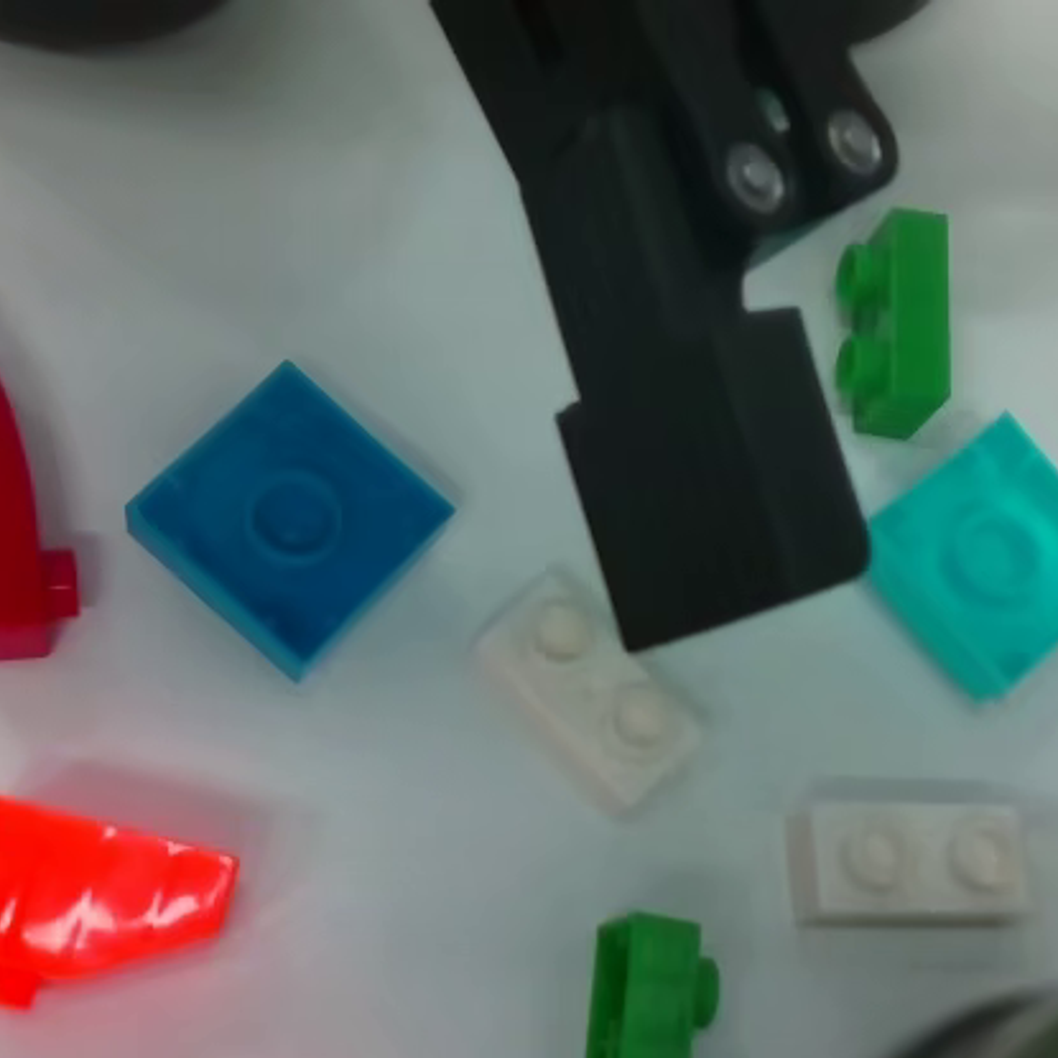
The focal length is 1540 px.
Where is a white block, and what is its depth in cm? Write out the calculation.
Pixel: (551, 651)
Endpoints: (507, 608), (663, 776)
Apparent span = √((663 - 507)² + (776 - 608)²) = 229 px
Actual span ≈ 3.3 cm
Distance from the camera = focal length × actual span / apparent span = 1540 × 3.3 / 229 = 22.2 cm
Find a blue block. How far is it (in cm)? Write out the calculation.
Pixel: (286, 521)
Endpoints: (203, 439), (376, 597)
Apparent span = √((376 - 203)² + (597 - 439)²) = 234 px
Actual span ≈ 3.1 cm
Distance from the camera = focal length × actual span / apparent span = 1540 × 3.1 / 234 = 20.4 cm
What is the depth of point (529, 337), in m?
0.238
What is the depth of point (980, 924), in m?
0.224
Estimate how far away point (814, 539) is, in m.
0.114
